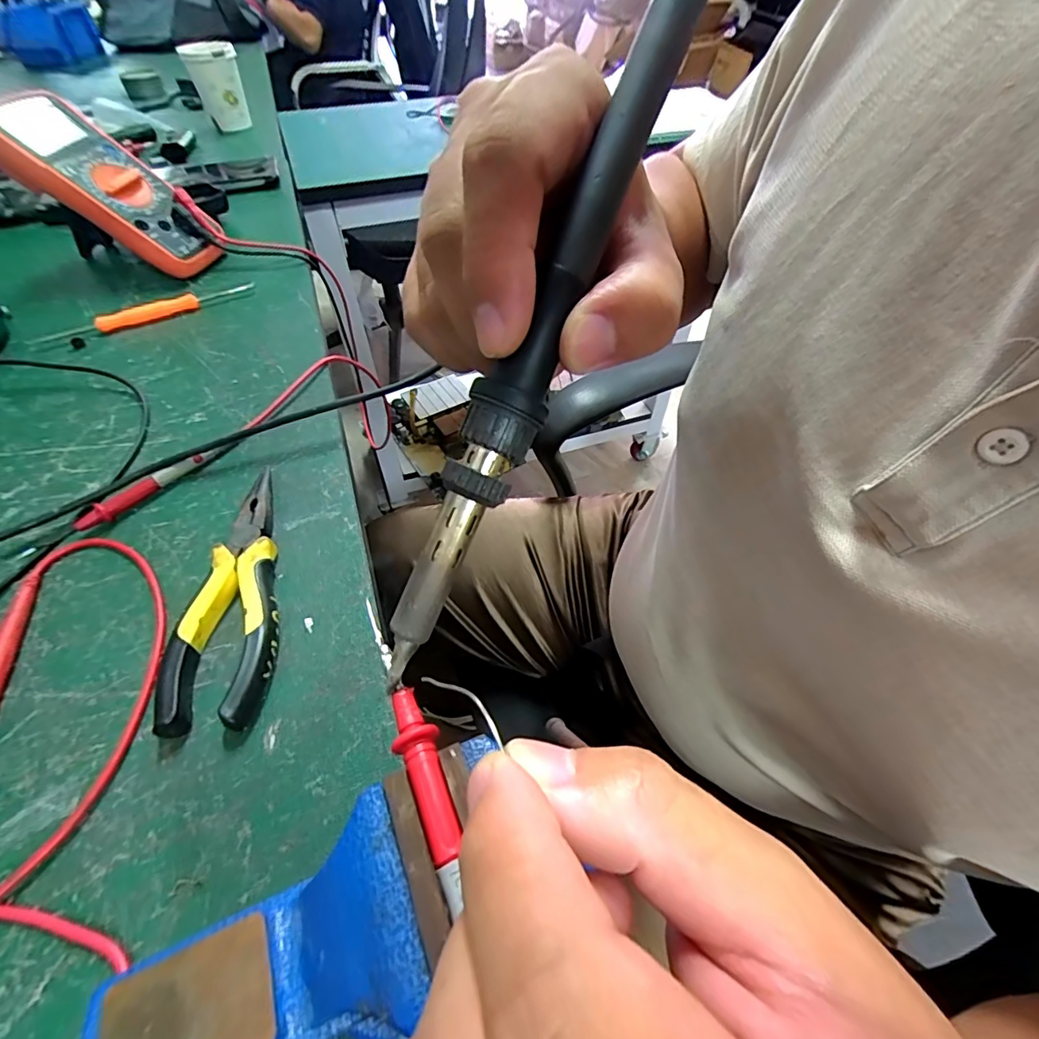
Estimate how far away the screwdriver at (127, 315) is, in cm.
43.4
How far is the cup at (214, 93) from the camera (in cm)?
72.7
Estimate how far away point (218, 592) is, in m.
0.26
